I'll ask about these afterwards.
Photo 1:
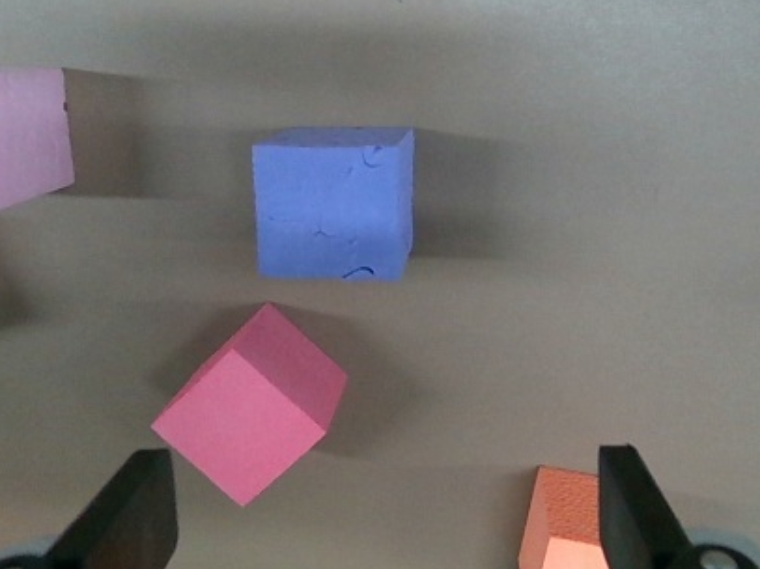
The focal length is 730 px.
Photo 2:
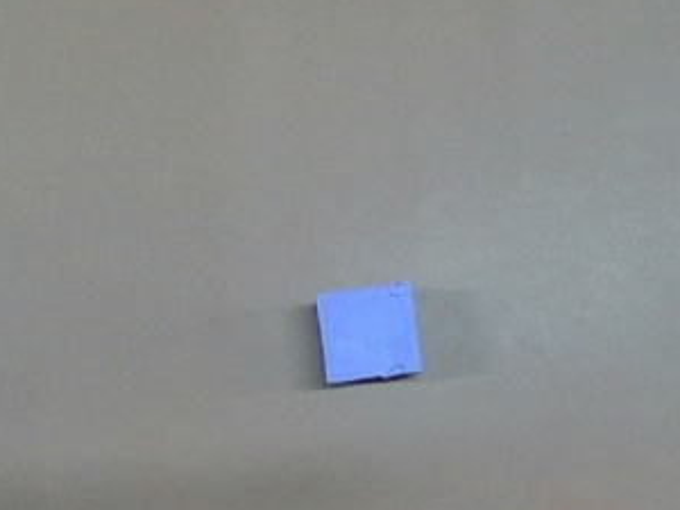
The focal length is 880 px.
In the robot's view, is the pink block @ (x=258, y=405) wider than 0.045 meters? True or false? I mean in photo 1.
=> True
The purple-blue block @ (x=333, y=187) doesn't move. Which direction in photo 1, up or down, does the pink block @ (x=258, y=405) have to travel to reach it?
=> Up
